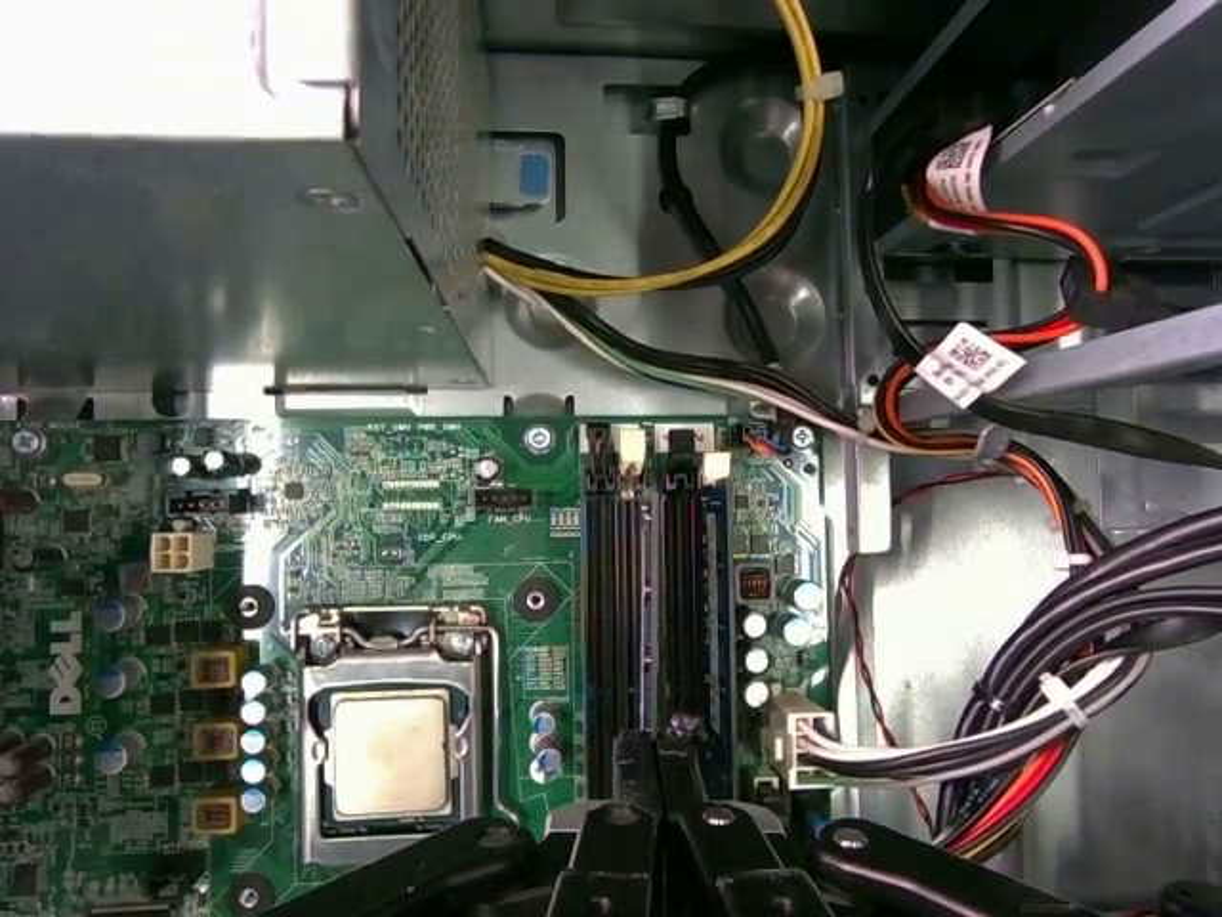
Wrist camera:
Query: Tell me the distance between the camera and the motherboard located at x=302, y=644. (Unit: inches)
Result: The distance from the camera to the motherboard located at x=302, y=644 comes out to 7.7 in.
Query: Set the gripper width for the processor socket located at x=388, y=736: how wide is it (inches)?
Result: The real width of the processor socket located at x=388, y=736 is roughly 1.2 in.
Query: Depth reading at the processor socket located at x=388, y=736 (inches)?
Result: The processor socket located at x=388, y=736 has a depth from the camera of 7.6 in.
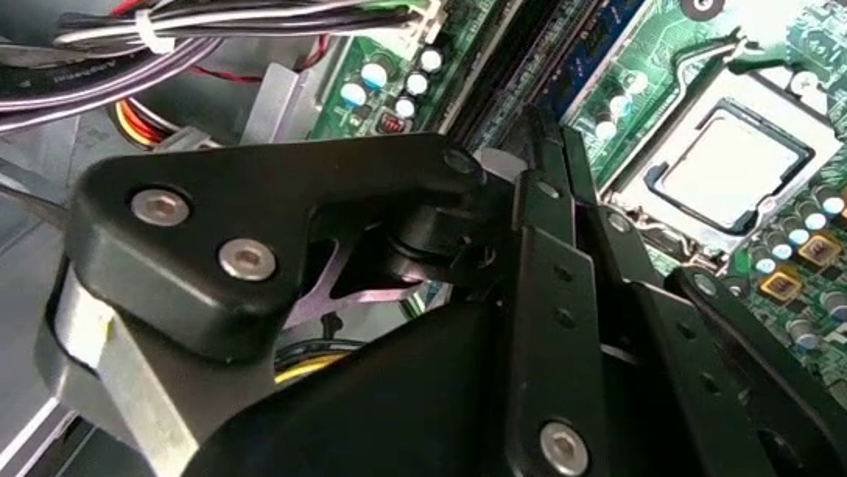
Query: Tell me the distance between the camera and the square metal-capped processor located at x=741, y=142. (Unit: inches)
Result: The distance from the camera to the square metal-capped processor located at x=741, y=142 comes out to 7.3 in.
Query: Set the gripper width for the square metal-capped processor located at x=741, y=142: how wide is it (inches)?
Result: The real width of the square metal-capped processor located at x=741, y=142 is roughly 2.2 in.
